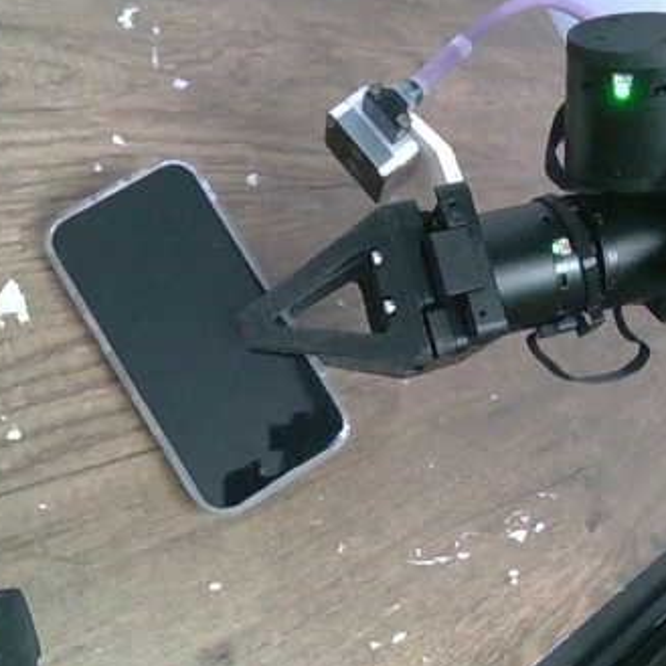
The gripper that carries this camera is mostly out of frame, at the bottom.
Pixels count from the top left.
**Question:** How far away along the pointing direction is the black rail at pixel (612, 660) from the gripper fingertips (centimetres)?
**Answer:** 27.6 centimeters.

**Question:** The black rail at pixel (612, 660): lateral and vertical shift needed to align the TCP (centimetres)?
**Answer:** Right: 12.6 centimeters and down: 29.7 centimeters.

